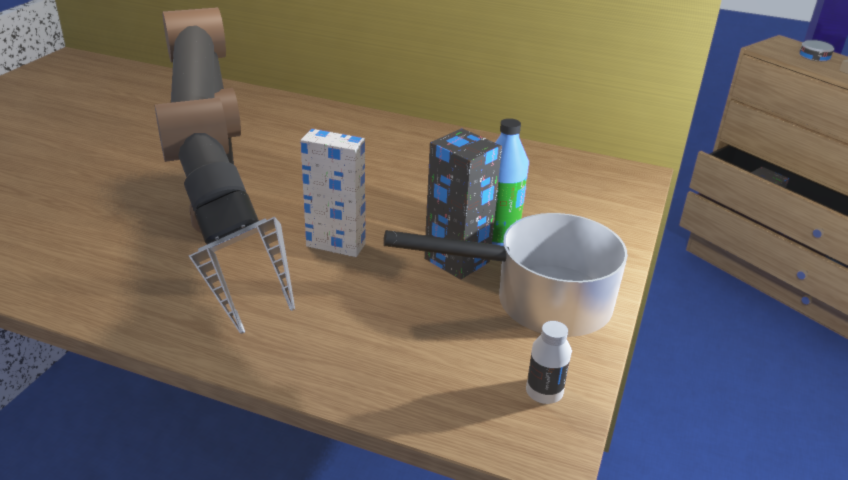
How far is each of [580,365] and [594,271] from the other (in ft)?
0.640

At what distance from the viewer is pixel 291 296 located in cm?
92.6

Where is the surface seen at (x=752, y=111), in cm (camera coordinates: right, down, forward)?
(96.8, -37.8, 231.4)

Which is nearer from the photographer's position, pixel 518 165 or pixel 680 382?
pixel 518 165

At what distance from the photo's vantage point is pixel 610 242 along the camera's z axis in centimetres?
112.9

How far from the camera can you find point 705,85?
392.7 centimetres

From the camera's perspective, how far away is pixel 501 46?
1491 millimetres

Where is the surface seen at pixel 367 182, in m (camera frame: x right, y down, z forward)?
(-0.101, -0.103, 1.403)

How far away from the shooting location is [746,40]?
14.825 ft

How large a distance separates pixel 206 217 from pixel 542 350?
17.06 inches

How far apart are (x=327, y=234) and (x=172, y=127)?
315 mm

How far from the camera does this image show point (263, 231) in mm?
968

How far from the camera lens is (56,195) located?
1325 mm

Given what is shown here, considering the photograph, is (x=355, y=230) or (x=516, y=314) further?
(x=355, y=230)

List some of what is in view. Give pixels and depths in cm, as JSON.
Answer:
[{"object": "box", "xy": [462, 195], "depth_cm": 109.7}, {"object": "bottle", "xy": [549, 364], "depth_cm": 93.1}]

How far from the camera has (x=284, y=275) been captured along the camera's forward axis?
3.080 feet

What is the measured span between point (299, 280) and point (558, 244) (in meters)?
0.390

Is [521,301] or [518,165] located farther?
[518,165]
